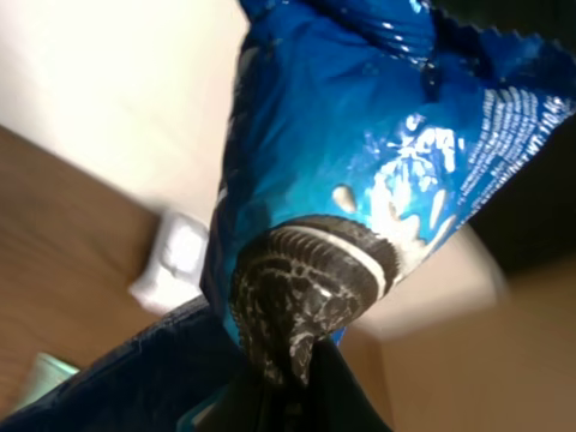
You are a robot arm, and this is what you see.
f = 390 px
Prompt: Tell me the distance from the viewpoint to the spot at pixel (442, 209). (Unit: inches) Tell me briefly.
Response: The spot at pixel (442, 209) has a depth from the camera of 3.2 in.

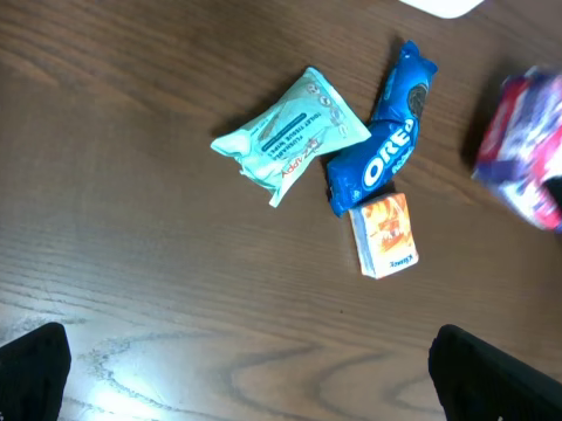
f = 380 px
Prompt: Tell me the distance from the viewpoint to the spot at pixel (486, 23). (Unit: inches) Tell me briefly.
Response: The spot at pixel (486, 23) has a depth from the camera of 17.8 in.

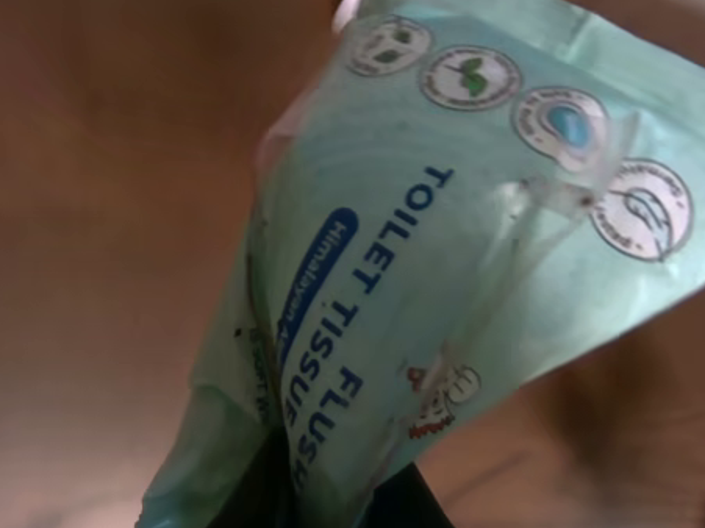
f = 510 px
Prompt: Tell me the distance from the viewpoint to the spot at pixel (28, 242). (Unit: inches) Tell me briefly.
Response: The spot at pixel (28, 242) has a depth from the camera of 12.3 in.

